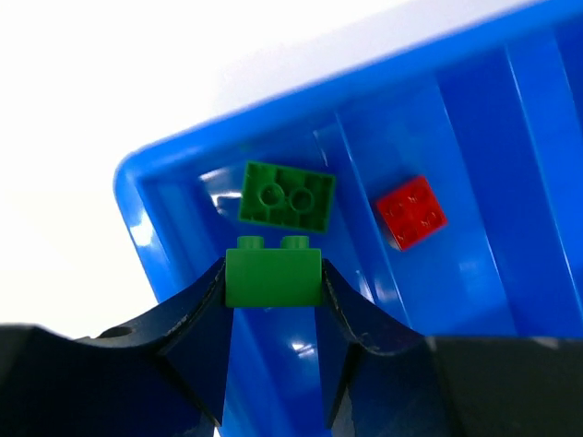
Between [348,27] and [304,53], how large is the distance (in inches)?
1.19

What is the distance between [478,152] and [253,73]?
0.137 meters

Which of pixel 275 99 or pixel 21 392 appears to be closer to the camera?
pixel 21 392

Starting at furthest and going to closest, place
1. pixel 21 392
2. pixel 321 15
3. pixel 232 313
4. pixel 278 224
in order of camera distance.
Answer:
pixel 321 15, pixel 278 224, pixel 232 313, pixel 21 392

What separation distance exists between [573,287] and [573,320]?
0.021 metres

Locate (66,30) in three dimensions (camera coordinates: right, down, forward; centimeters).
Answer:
(-12.6, -10.5, 20.0)

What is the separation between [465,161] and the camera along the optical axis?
0.220 m

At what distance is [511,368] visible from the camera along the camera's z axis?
3.3cm

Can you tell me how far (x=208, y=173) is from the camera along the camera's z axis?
207 mm

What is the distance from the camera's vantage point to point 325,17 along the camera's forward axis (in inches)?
8.33

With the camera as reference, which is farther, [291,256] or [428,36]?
[428,36]

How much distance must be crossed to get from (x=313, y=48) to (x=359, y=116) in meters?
0.049

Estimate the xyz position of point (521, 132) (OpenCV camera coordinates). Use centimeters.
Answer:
(10.8, -4.0, 16.8)

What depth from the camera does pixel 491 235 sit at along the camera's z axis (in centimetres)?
22.3

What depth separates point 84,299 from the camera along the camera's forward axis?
0.699ft

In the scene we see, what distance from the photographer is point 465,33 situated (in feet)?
0.447

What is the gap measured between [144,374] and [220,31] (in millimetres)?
216

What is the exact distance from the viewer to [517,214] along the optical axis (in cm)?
19.1

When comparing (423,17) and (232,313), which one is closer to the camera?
(232,313)

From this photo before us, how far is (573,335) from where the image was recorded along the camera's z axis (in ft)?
0.606

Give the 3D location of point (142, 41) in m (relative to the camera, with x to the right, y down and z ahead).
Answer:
(-0.085, -0.101, 0.204)

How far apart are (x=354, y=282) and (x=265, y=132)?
0.124 metres

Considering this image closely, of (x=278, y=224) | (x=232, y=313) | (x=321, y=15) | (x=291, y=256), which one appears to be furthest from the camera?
(x=321, y=15)
